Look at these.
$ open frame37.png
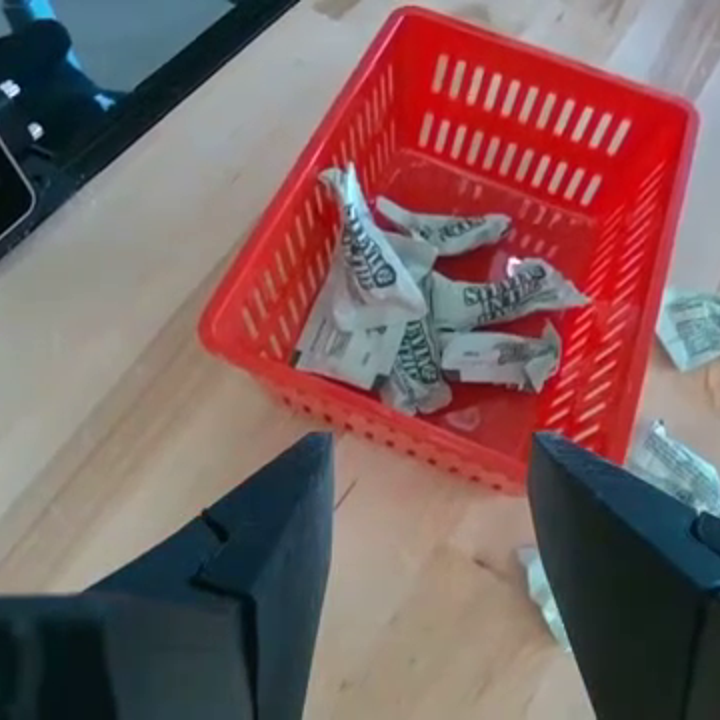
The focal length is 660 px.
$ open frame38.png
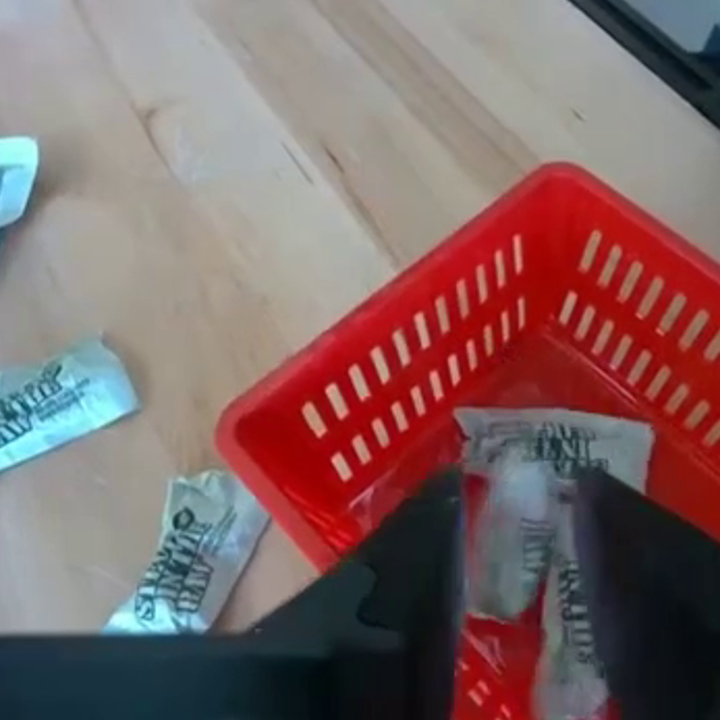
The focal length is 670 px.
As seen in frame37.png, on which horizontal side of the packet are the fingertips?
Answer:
Left.
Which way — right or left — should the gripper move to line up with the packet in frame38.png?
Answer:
Left.
